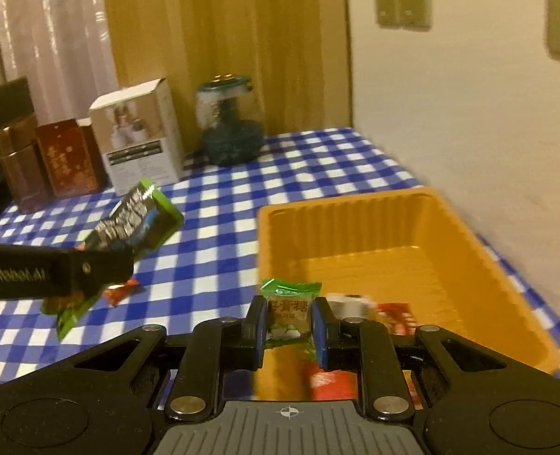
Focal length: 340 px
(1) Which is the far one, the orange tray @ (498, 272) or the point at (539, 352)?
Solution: Of the two, the orange tray @ (498, 272) and the point at (539, 352), the farther is the orange tray @ (498, 272).
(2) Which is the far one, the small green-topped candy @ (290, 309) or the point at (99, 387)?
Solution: Of the two, the small green-topped candy @ (290, 309) and the point at (99, 387), the farther is the small green-topped candy @ (290, 309).
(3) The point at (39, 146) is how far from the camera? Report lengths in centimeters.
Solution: The range from the camera to the point at (39, 146) is 56.9 centimeters.
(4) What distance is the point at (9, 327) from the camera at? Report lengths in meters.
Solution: The point at (9, 327) sits 0.338 meters from the camera.
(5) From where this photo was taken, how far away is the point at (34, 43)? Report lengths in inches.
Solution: From where the picture was taken, the point at (34, 43) is about 44.7 inches away.
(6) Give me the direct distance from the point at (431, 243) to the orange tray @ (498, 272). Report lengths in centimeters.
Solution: The distance of the point at (431, 243) from the orange tray @ (498, 272) is about 11.8 centimeters.
